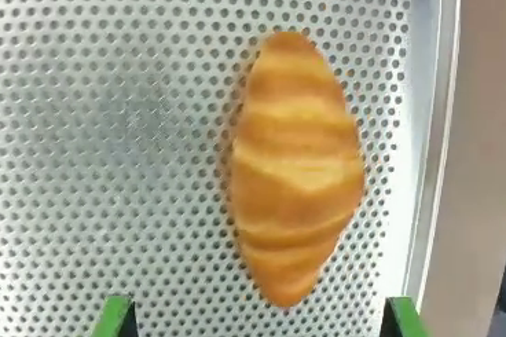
From one end to the other, the croissant is roughly 14 centimetres.
Side to side, the width of the croissant is about 7 centimetres.
The camera sees the croissant at a depth of 23 centimetres.
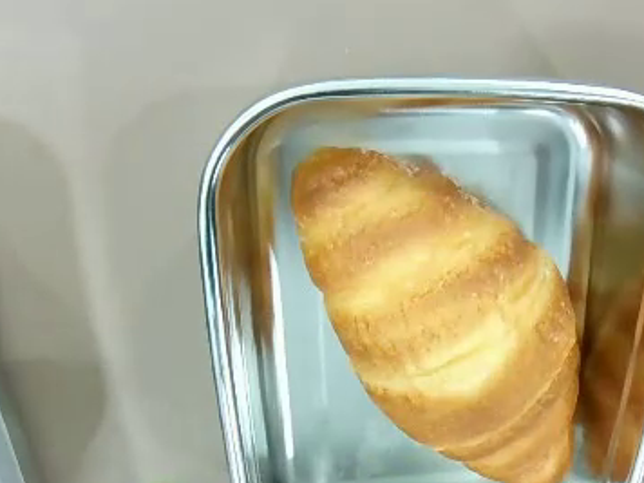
Side to side, the width of the golden croissant is about 6 centimetres.
The camera sees the small steel tin at a depth of 17 centimetres.
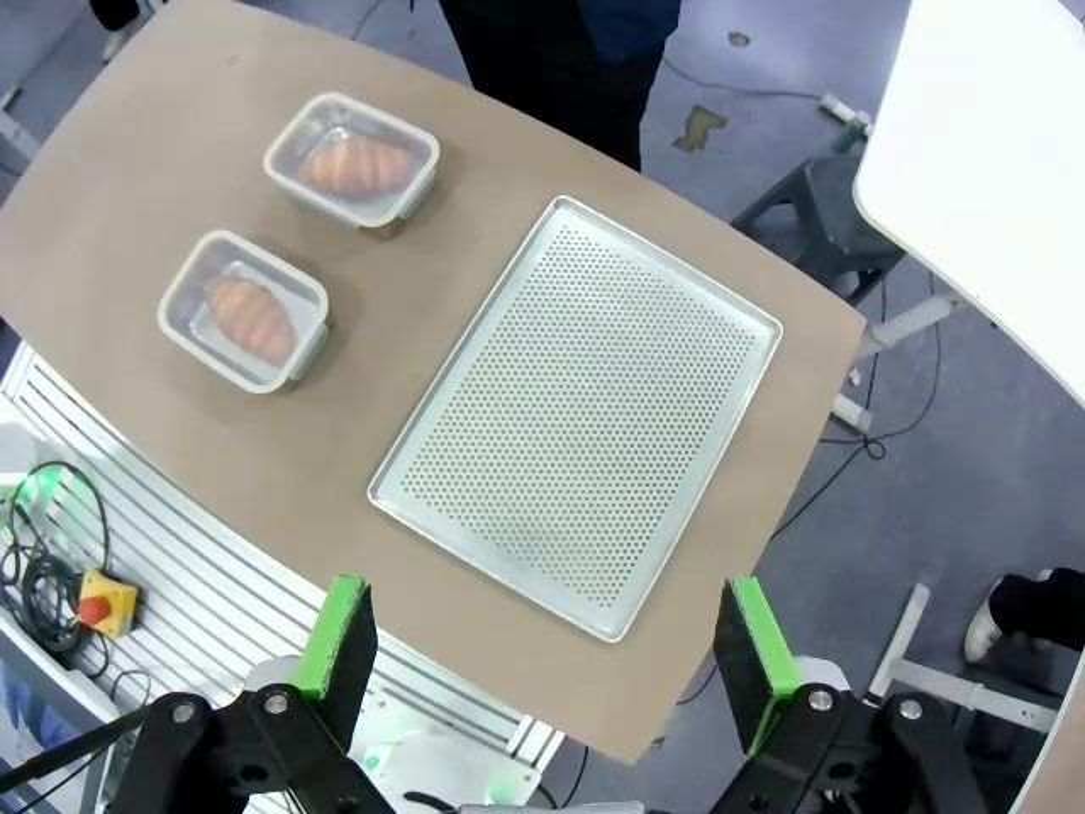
Side to side, the width of the perforated metal tray is about 31 centimetres.
The camera sees the perforated metal tray at a depth of 65 centimetres.
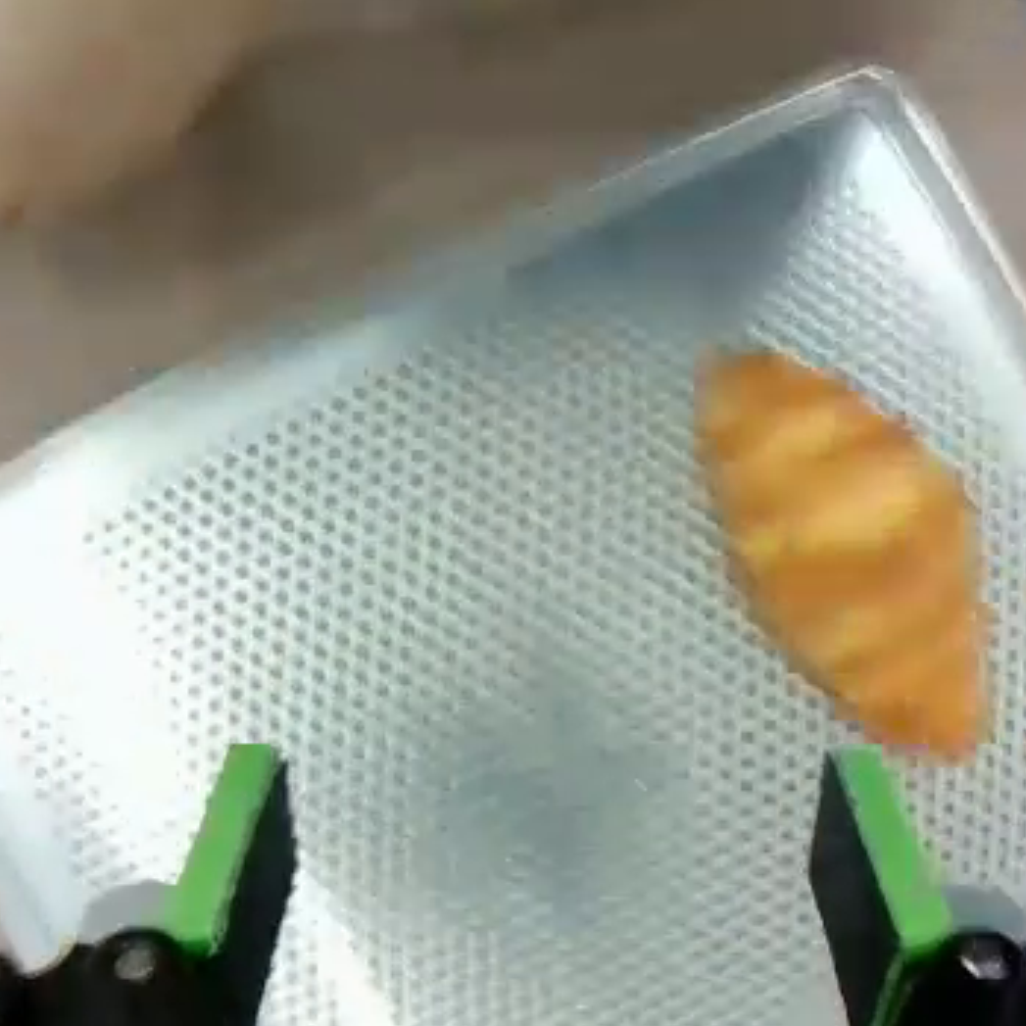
Side to side, the width of the bread is about 7 centimetres.
The camera sees the bread at a depth of 29 centimetres.
